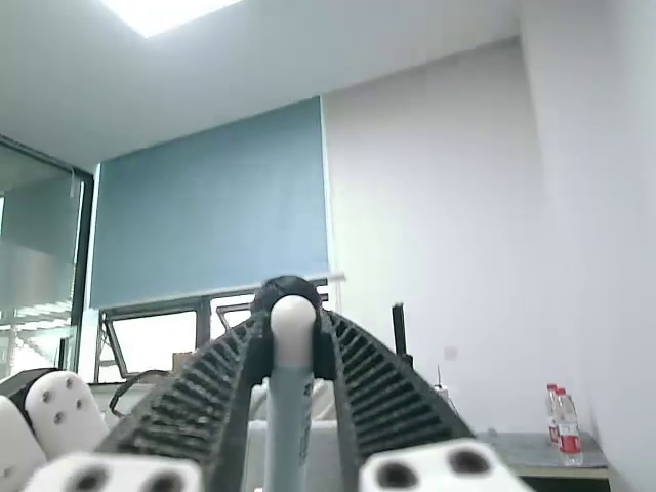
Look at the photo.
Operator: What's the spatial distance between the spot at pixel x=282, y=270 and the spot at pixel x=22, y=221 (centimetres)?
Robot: As the crow flies, the spot at pixel x=282, y=270 to the spot at pixel x=22, y=221 is 173 centimetres.
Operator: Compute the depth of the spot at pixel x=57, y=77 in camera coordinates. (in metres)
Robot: From the viewpoint of this photo, the spot at pixel x=57, y=77 is 2.21 metres away.
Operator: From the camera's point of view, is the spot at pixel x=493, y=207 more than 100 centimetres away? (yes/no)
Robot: yes
